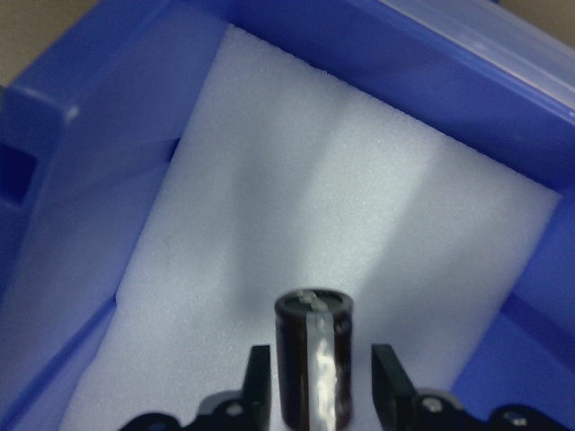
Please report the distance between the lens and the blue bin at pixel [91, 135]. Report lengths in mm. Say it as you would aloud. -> one hundred ten millimetres
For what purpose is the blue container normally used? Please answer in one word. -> Storage
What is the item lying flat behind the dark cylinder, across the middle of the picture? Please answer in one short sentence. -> It is a white sheet that resembles foam padding.
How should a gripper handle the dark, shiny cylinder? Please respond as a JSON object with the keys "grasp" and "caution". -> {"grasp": "Close the fingers evenly on opposite sides of the cylinder.", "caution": "Use moderate force so that it is neither crushed nor allowed to slip."}
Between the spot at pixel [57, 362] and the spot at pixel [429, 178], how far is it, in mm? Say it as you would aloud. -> one hundred ninety millimetres
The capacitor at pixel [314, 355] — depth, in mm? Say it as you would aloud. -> one hundred fifty-three millimetres
